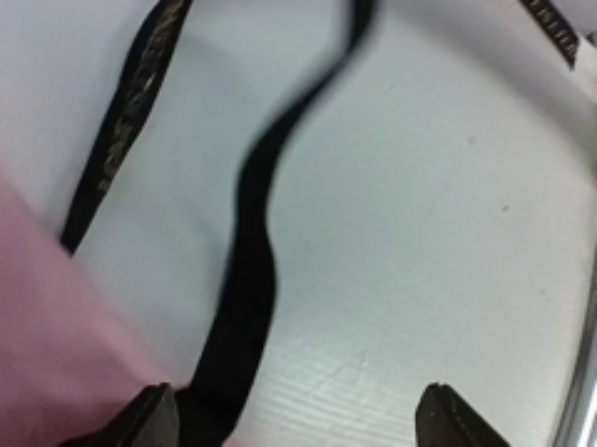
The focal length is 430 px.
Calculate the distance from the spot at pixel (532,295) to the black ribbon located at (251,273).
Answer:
approx. 16.7 centimetres
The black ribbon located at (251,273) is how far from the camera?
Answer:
approx. 18.9 centimetres
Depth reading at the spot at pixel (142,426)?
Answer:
approx. 7.7 centimetres
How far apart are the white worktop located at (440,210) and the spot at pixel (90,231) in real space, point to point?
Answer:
approx. 17.7 centimetres
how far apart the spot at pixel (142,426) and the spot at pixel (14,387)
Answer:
approx. 7.8 centimetres
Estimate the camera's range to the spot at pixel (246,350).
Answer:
approx. 17.9 centimetres
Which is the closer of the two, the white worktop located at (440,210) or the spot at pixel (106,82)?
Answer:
the spot at pixel (106,82)
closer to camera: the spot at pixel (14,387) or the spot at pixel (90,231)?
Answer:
the spot at pixel (14,387)
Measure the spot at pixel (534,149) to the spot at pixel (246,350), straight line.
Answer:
approx. 22.8 centimetres
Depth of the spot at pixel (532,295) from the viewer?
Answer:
approx. 23.0 centimetres
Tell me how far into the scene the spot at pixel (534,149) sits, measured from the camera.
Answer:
approx. 26.2 centimetres
